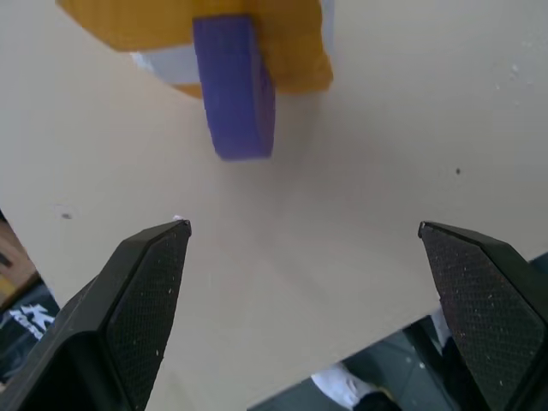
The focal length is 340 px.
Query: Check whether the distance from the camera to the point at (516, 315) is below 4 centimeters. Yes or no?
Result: No
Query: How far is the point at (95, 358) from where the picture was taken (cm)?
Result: 5.6 centimeters
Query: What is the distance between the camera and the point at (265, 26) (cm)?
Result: 12.0 centimeters
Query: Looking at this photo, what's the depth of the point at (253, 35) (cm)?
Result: 11.7 centimeters
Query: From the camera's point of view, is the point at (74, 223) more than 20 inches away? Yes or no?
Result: No
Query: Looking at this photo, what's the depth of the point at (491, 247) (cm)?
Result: 7.5 centimeters
